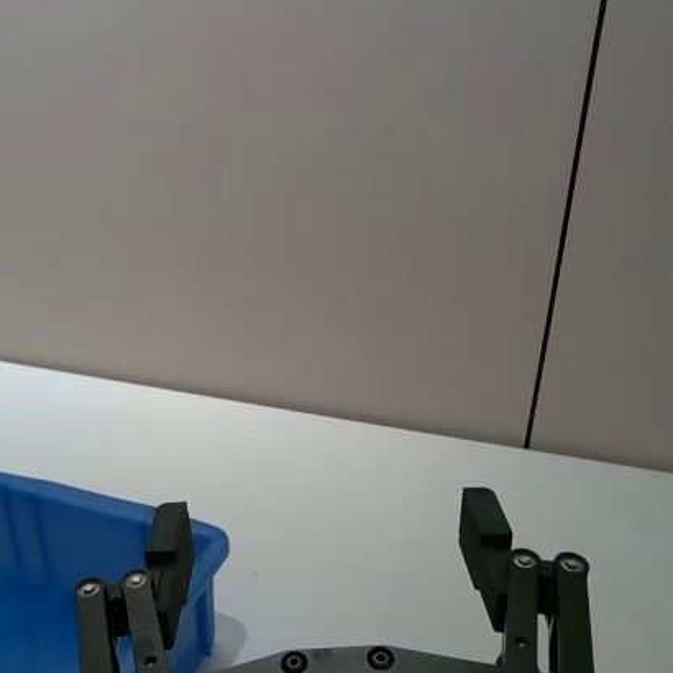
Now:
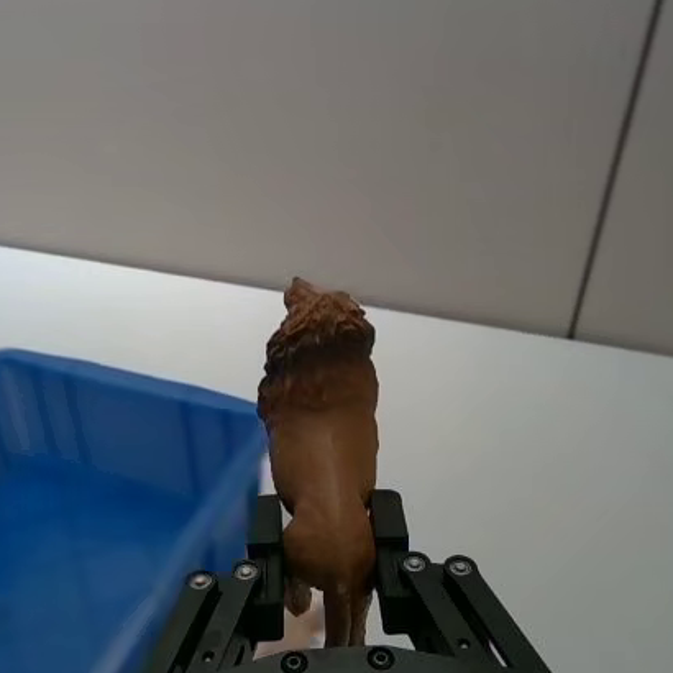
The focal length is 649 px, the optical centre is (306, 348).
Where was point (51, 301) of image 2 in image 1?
[33, 415]
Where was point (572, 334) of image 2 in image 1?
[527, 443]
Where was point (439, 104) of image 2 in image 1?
[390, 234]
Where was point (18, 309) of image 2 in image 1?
[1, 423]
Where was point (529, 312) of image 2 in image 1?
[486, 422]
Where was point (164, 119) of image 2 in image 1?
[144, 246]
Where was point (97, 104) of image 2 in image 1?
[83, 233]
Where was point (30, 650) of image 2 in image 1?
out of view
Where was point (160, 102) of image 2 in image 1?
[139, 232]
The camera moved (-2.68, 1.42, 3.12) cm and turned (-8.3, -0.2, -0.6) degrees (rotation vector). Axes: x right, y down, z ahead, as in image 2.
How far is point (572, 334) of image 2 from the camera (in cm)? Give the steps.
Same point in image 1: (527, 443)
Lens distortion: small
With the camera's turn undone = (527, 443) rotated by (8.3, 0.2, 0.6) degrees = (527, 351)
Shift in x = 527 − 572 = -45 px
Pixels from centre = 527 − 306 = 221 px
Depth = (focal length × move right − pixels from centre × move ahead) / shift = (649 × (-2.68) − 221 × 3.12) / (-45) = (-1739.32 − 689.52) / (-45) = -2428.84 / (-45) = 54.0 cm
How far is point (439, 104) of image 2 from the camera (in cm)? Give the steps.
Same point in image 1: (390, 234)
Lens distortion: small
With the camera's turn undone = (390, 234) rotated by (8.3, 0.2, 0.6) degrees = (397, 135)
Shift in x = 397 − 439 = -42 px
Pixels from centre = 397 − 306 = 91 px
Depth = (focal length × move right − pixels from centre × move ahead) / shift = (649 × (-2.68) − 91 × 3.12) / (-42) = (-1739.32 − 283.92) / (-42) = -2023.24 / (-42) = 48.2 cm
